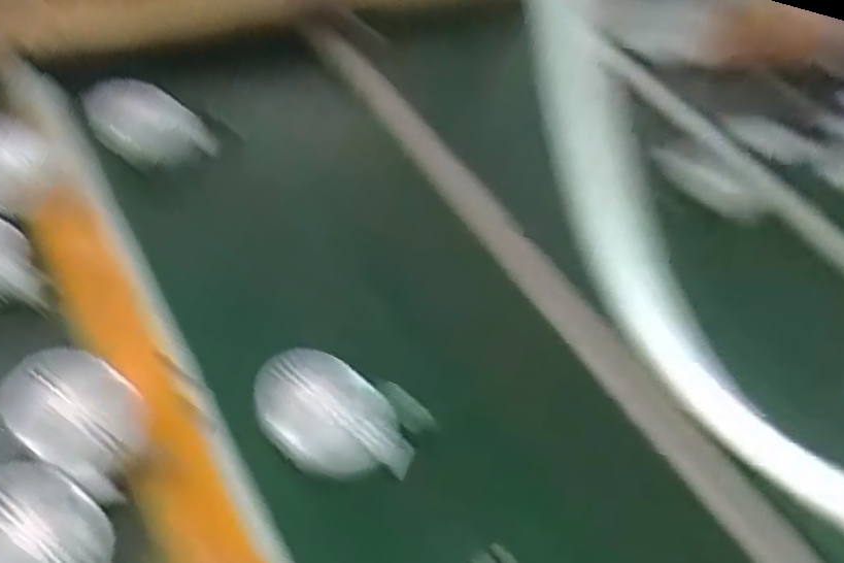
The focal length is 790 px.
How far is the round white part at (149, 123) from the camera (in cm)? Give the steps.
Edge pixels: (99, 81), (213, 156)
Physical size ≈ 15.5 cm
Apparent size = √((213 - 99)² + (156 - 81)²) = 136 px
Distance = focal length · physical size / apparent size = 790 · 15.5 / 136 = 90.0 cm
